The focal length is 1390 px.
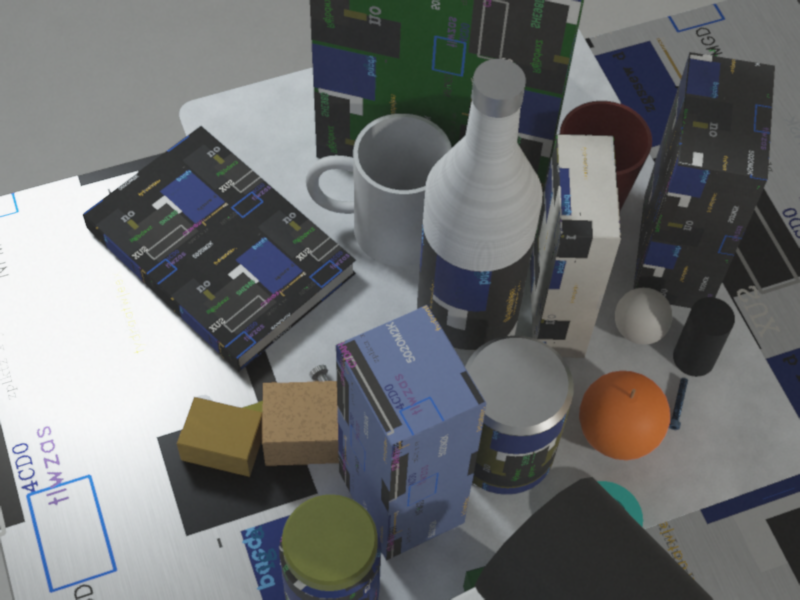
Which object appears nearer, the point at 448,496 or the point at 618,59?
the point at 448,496

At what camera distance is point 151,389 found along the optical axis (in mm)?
1033

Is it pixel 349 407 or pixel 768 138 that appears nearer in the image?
pixel 349 407

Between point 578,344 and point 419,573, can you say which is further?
point 578,344

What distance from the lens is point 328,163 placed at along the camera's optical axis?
103.4cm

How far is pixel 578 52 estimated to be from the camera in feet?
3.952

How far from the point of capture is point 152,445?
1.010 metres

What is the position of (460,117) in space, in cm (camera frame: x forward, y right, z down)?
(104.6, 4.5, -13.7)

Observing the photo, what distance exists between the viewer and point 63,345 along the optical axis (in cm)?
104.9

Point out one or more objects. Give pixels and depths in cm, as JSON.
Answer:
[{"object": "jar", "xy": [330, 551], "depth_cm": 86.3}, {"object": "mug", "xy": [392, 165], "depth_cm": 109.2}]

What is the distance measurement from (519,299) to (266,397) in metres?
0.192

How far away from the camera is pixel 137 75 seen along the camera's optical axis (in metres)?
1.993

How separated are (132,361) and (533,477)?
1.022 feet

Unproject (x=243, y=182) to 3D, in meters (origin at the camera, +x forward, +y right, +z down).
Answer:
(1.102, -0.124, -0.093)

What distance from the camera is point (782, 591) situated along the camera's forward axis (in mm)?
968

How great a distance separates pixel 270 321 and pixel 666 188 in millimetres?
305

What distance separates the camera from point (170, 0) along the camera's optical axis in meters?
2.065

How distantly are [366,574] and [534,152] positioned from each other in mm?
361
